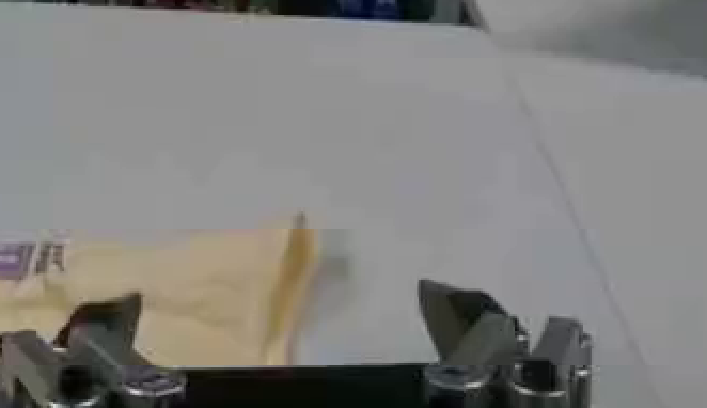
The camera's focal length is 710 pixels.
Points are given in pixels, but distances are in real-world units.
the point at column 43, row 206 to the point at column 695, row 225 dist - 40.3 cm.
lens-to-point at column 357, row 259 distance - 40.8 cm.
camera-to-point at column 43, row 206 distance - 41.6 cm.
viewer distance to the point at column 315, row 327 - 36.1 cm.
